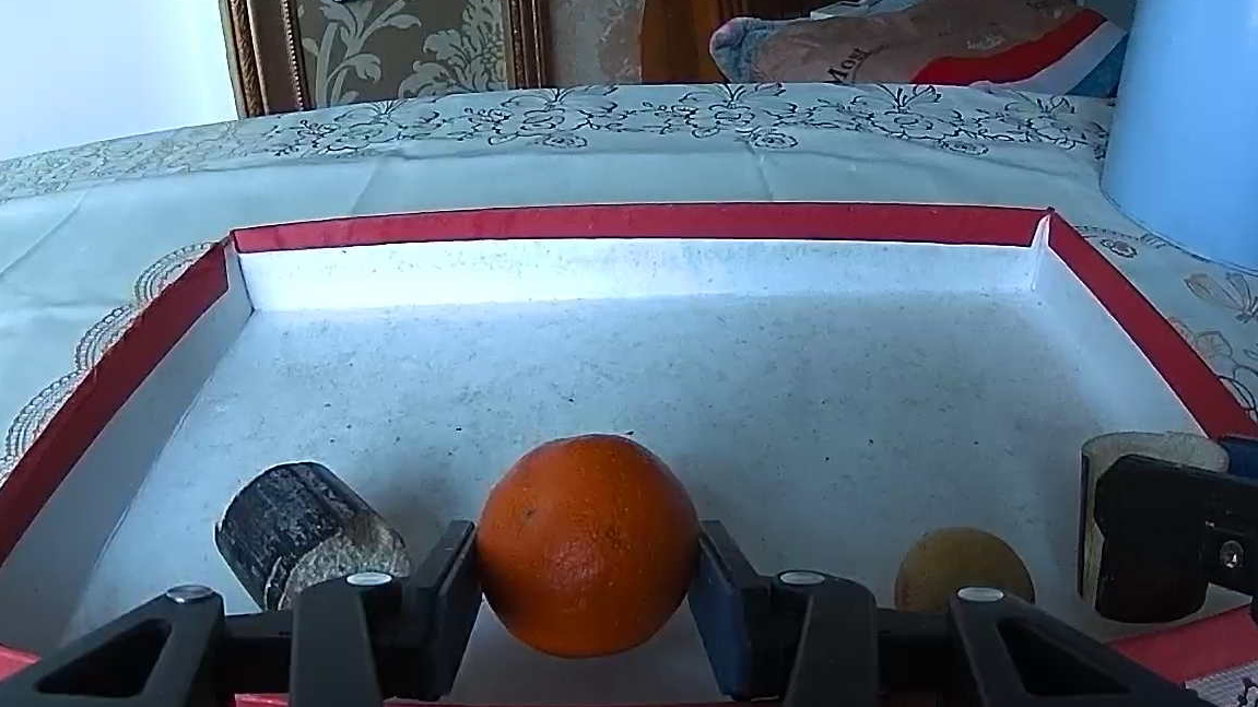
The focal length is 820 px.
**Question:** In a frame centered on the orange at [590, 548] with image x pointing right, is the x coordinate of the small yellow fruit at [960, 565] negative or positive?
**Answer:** positive

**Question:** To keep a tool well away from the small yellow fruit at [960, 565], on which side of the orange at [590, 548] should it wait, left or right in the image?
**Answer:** left

